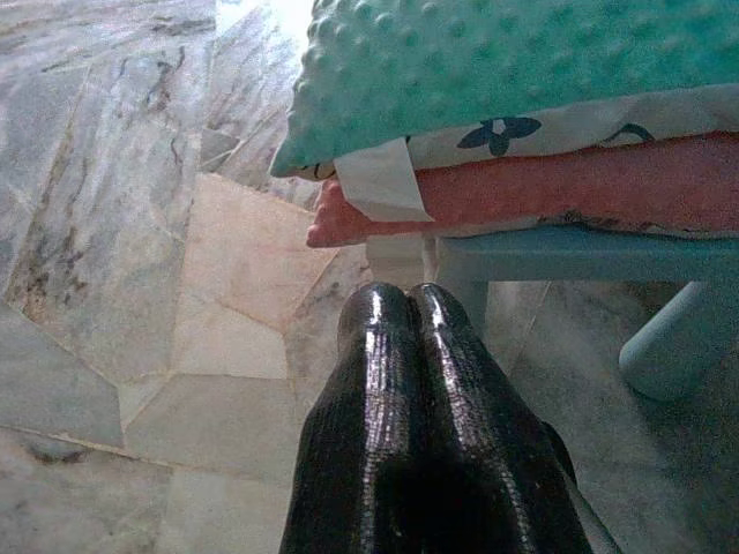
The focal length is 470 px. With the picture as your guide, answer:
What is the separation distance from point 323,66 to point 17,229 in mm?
882

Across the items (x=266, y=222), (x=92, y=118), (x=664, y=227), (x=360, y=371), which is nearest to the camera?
(x=360, y=371)

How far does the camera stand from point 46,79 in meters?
1.152

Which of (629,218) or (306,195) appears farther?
(306,195)

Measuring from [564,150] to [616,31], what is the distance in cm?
6.7

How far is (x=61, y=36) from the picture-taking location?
125.7cm

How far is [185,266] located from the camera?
79.7 centimetres

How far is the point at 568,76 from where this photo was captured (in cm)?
25.6

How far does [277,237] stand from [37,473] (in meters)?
0.484

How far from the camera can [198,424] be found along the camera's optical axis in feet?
2.167

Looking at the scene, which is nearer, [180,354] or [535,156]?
[535,156]

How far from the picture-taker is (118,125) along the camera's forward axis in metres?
1.018

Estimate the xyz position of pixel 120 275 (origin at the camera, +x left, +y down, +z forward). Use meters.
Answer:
(0.433, -0.003, 0.804)

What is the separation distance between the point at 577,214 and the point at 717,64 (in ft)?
0.380

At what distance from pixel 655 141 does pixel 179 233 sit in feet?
2.474

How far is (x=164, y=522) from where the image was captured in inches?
23.61

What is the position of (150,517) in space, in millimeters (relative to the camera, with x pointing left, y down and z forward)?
(287, 312, 604)

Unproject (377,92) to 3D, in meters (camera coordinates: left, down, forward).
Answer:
(-0.003, -0.109, 0.275)

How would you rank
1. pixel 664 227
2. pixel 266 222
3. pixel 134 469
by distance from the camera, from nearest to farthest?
pixel 664 227, pixel 134 469, pixel 266 222

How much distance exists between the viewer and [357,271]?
2.460ft

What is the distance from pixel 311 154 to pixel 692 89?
8.37 inches

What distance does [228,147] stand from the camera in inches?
36.87

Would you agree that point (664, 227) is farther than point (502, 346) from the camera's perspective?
No
